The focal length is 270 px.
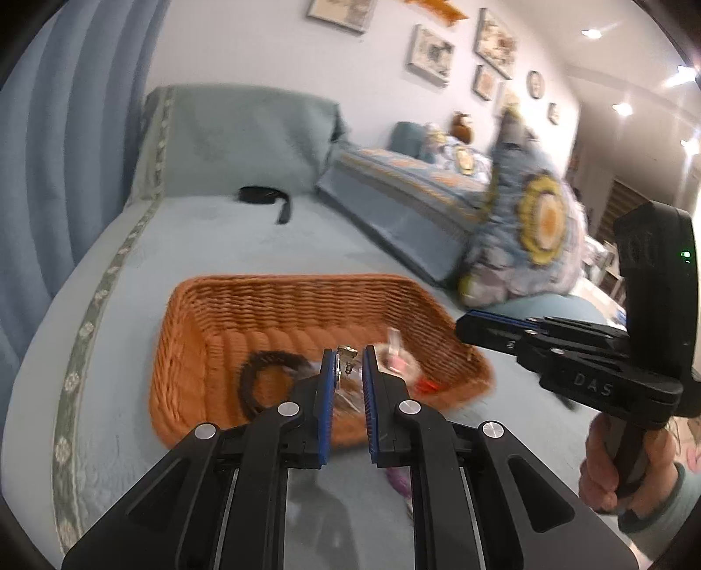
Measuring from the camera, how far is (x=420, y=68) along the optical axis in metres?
1.078

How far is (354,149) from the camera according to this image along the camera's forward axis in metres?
0.961

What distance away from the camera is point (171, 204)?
2.300 ft

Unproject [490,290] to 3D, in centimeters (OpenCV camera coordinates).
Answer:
(25.5, 0.0, 44.2)

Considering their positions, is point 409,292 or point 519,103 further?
point 519,103

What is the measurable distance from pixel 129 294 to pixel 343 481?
0.371 m

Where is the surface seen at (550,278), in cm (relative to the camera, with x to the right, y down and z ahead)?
(42.6, -2.5, 45.7)

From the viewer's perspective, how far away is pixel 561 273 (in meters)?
0.474

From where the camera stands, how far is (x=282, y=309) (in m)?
0.299

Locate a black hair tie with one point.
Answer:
(267,377)

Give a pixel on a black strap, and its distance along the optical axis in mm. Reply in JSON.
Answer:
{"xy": [265, 197], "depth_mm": 852}

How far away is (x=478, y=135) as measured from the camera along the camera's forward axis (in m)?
1.522

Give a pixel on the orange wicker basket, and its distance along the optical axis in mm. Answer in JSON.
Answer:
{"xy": [281, 303], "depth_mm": 298}

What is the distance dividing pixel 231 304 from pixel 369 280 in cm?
16.8

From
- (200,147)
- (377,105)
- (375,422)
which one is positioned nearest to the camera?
(375,422)

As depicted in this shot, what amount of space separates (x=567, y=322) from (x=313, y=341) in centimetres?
25.0

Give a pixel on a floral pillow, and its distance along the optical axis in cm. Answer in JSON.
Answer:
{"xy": [530, 237], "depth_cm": 39.7}

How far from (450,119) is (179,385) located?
181.9 centimetres

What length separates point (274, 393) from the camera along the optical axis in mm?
205

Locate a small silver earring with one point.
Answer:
(346, 358)

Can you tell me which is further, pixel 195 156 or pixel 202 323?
pixel 195 156

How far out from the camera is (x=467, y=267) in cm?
47.8
